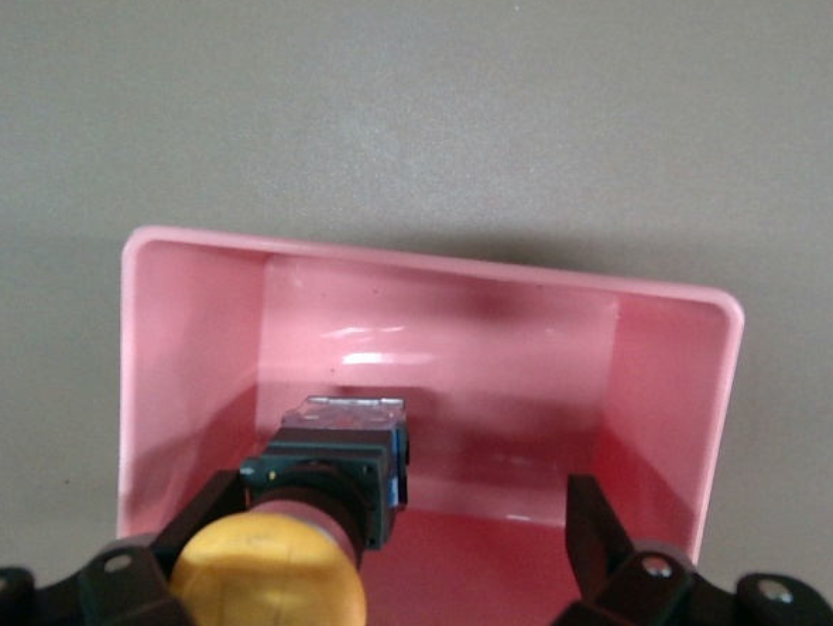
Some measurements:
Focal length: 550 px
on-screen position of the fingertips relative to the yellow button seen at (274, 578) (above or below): Above
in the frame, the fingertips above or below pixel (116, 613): Above
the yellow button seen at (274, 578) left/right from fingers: Left 0.022 meters
